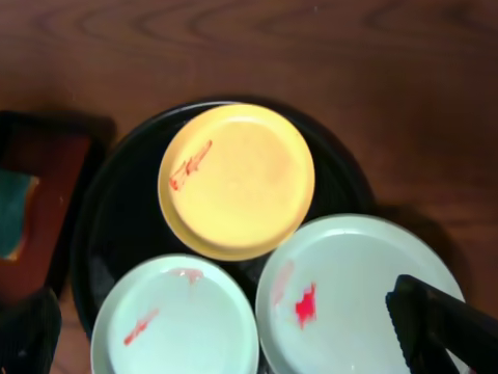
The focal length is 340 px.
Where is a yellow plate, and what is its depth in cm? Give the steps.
Location: (236, 170)
Endpoints: (180, 238), (292, 126)
Apparent size = sqrt((292 - 180)**2 + (238 - 126)**2) = 158 px
Real size ~ 18.8 cm
Distance from the camera = focal length * real size / apparent size = 340 * 18.8 / 158 = 40.5 cm
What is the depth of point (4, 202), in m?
0.47
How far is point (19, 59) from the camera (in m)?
0.57
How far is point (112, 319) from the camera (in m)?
0.39
